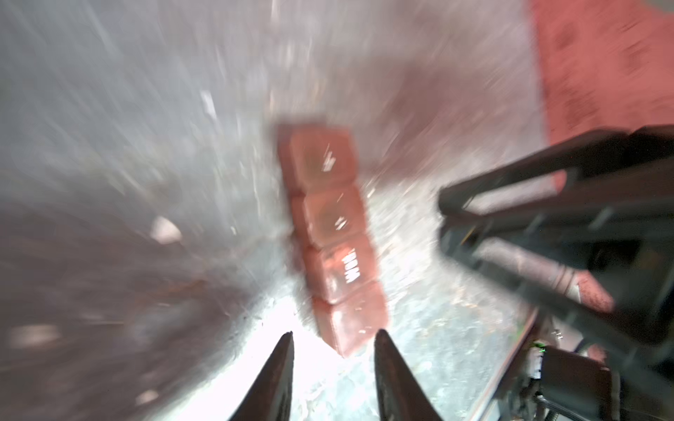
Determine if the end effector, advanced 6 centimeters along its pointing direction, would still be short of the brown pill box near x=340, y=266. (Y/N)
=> N
